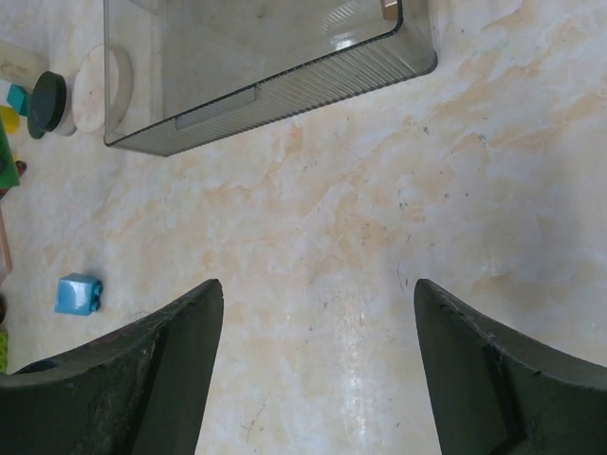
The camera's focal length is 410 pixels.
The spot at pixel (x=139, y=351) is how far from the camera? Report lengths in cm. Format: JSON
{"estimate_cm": 8.5}
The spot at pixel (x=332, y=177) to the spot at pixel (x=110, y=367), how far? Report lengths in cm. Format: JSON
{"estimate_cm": 18.9}
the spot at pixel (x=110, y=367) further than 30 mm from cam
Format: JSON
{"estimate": true}
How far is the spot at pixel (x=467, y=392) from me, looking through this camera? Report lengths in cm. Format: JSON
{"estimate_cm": 9.1}
